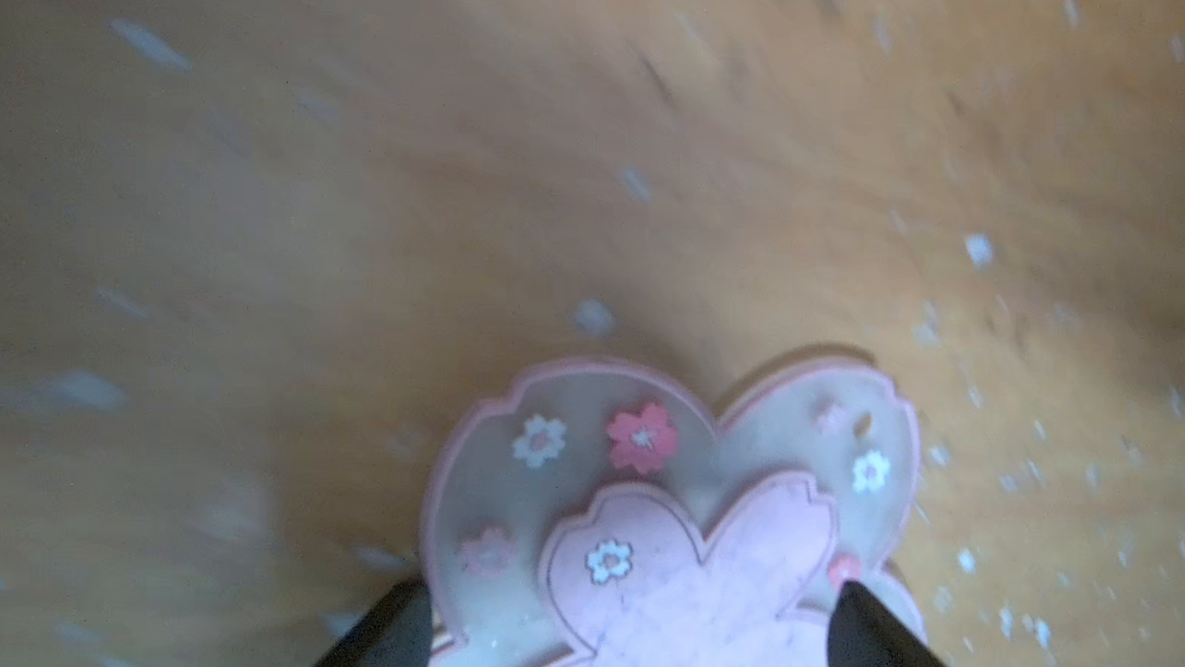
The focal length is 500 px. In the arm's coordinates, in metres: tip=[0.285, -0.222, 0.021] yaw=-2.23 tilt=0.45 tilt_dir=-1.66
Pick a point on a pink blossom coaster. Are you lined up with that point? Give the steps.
Pink blossom coaster: pixel (643, 540)
Going straight down, the gripper lands at: (584, 558)
Offset right in the image ~ 0.014 m
Offset up in the image ~ 0.000 m
Image right, in the arm's axes = (cos(yaw), sin(yaw)) = (cos(-2.23), sin(-2.23)) = (-0.612, -0.790)
Image up, in the arm's axes = (-sin(yaw), cos(yaw)) = (0.790, -0.612)
Move = offset right * image right + offset up * image up = 0.014 * (-0.612, -0.790) + 0.000 * (0.790, -0.612) = (-0.009, -0.011) m
New position = tip + move = (0.285, -0.222) + (-0.009, -0.011) = (0.276, -0.233) m
Length of the move = sqrt((-0.009)**2 + (-0.011)**2) = 0.014 m
Lined up (within 0.02 m)? 0.014 < 0.02, so yes
